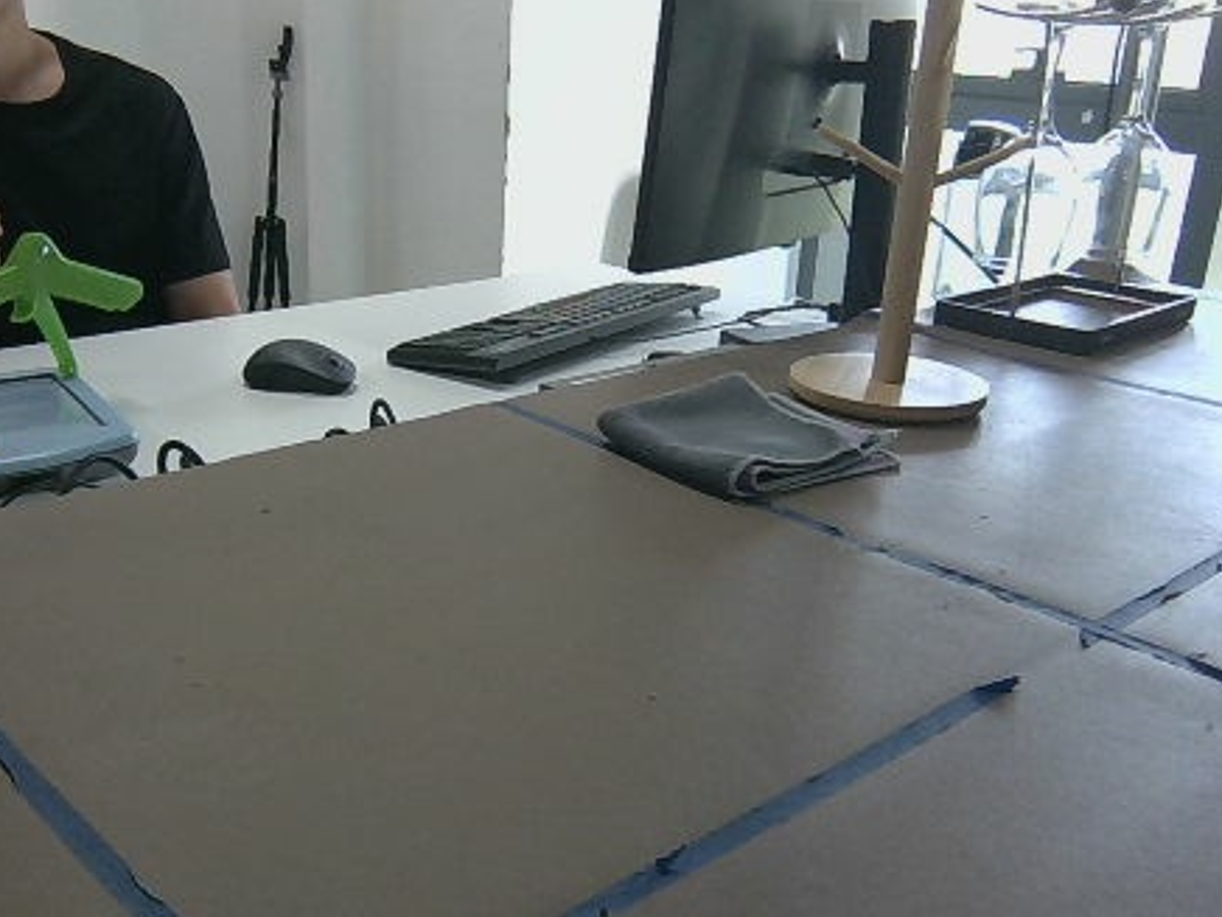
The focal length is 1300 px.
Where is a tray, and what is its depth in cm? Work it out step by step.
Pixel: (1077, 315)
Opposite edges: (934, 314), (1192, 314)
Size in the image = 1192 - 934 = 258 px
Physical size ~ 22.3 cm
Distance from the camera = focal length * physical size / size in the image = 1300 * 22.3 / 258 = 112.4 cm
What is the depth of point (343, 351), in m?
1.340
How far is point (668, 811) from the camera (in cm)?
41.7
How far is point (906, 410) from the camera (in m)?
0.809
